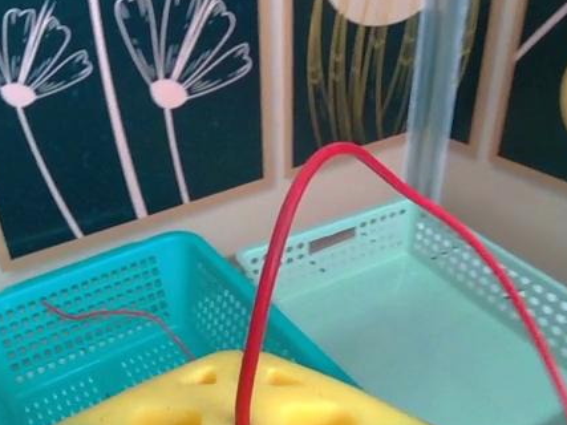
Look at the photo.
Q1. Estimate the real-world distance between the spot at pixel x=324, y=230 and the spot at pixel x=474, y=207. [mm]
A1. 275

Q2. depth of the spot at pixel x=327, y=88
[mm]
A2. 659

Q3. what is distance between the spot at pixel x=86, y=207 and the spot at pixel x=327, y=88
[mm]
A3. 325

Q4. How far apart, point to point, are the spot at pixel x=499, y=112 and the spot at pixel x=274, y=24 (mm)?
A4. 325

